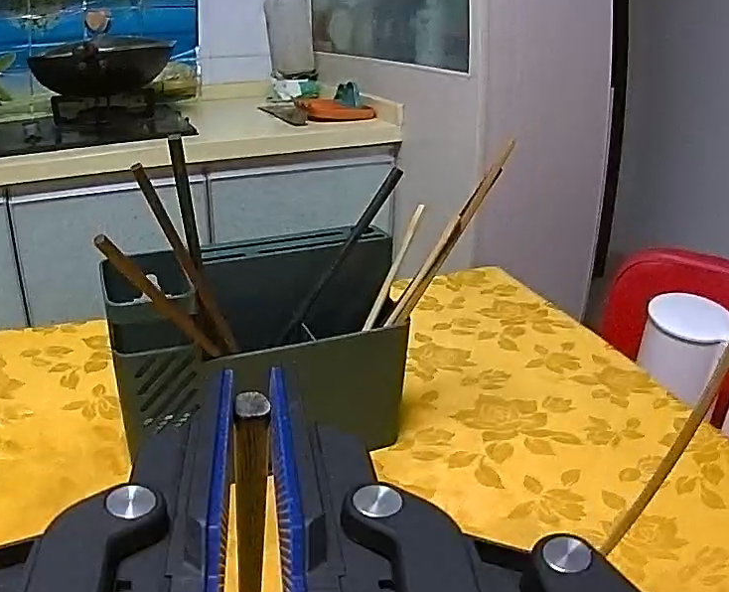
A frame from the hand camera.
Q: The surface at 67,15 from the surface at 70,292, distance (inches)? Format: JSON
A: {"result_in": 30.2}
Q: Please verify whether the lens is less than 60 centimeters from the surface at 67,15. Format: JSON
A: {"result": false}
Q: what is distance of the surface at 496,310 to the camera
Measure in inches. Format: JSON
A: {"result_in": 28.2}
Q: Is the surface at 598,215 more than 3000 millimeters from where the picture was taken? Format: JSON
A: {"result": false}
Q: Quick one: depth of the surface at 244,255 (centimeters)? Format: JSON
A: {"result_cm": 41.7}
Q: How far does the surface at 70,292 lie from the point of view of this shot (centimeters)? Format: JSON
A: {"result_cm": 104.0}
